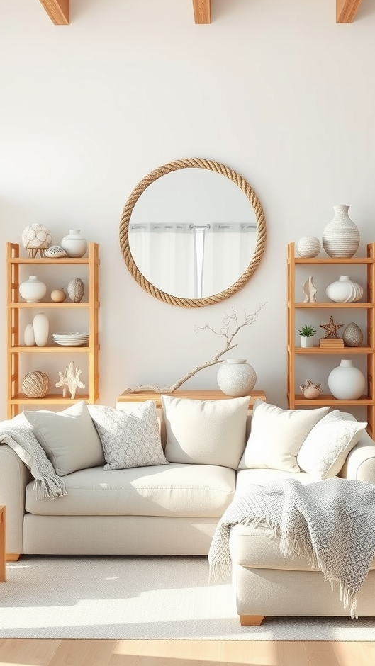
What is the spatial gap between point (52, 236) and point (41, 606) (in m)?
2.65

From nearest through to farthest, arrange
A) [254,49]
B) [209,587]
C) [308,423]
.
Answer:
[209,587], [308,423], [254,49]

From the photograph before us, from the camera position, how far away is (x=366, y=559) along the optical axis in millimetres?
2825

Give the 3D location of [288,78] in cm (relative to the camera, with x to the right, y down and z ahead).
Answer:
(67, -169, 483)

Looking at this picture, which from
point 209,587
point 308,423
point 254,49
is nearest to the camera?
point 209,587

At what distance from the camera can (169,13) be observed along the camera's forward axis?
4840 millimetres

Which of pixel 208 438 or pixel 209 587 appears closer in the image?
pixel 209 587

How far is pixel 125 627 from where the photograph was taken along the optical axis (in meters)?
2.86

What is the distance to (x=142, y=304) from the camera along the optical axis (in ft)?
16.2

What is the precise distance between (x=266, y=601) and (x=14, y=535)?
1.41 meters

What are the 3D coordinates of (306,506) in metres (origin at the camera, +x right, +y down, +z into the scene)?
(0.49, 0.71, 2.94)

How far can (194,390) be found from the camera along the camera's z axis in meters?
4.88

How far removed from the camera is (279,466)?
387 centimetres

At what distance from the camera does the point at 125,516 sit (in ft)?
12.0

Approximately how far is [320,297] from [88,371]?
1.66m

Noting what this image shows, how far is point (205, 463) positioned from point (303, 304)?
1.24m

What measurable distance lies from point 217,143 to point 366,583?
10.1 ft

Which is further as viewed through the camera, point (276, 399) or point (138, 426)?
point (276, 399)

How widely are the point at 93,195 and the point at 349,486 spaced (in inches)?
108

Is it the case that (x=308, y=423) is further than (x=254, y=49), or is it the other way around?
(x=254, y=49)

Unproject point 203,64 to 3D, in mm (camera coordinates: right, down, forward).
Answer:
(109, -1790, 4847)

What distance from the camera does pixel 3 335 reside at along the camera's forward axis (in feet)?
16.4

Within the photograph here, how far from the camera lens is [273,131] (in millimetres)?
4849
